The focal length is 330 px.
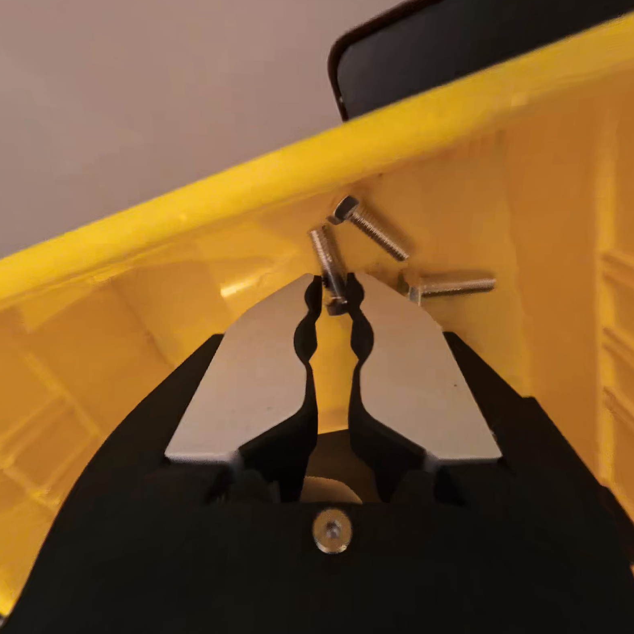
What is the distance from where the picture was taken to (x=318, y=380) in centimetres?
17.8

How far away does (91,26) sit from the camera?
0.381 ft

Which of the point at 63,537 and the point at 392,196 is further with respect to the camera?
the point at 392,196

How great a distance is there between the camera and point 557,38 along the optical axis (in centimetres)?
9.8

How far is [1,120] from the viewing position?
0.137m

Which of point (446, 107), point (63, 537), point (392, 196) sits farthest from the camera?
point (392, 196)

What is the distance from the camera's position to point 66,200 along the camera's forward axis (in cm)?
15.1

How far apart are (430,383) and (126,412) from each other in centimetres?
14.5

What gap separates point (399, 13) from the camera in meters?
0.102

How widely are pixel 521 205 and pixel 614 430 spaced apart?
0.272ft

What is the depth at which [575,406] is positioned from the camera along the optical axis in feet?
0.410

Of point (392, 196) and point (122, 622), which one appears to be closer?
point (122, 622)

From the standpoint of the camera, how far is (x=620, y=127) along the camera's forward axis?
0.209ft

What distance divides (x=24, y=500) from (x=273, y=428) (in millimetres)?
112

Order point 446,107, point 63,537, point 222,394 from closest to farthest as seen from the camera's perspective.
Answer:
1. point 446,107
2. point 63,537
3. point 222,394

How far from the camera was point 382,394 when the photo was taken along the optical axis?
76mm

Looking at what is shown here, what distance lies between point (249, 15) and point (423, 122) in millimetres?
114

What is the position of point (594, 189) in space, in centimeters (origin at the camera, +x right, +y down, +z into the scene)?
(7.1, -3.2, 7.7)

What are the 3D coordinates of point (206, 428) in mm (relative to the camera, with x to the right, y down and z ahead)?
(-23, 23, 70)

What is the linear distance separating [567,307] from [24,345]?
19.6cm

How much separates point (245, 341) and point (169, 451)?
3.4 cm

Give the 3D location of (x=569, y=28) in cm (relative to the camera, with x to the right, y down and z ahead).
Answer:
(8.1, -9.3, 9.6)

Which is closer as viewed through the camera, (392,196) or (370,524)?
(370,524)
